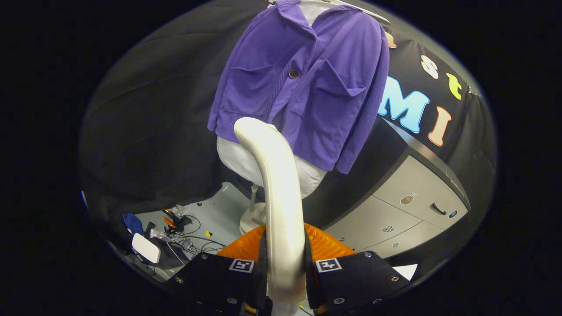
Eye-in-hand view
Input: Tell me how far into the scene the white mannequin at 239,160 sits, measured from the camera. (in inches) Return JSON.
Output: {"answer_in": 13.9}
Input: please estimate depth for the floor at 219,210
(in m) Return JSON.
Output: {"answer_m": 0.953}
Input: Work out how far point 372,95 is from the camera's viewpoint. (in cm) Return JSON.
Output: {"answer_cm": 21.1}
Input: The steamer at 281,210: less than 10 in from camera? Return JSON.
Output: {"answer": true}
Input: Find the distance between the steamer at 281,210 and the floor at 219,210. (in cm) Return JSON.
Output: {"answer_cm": 104.7}
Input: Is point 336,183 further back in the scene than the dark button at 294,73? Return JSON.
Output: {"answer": true}
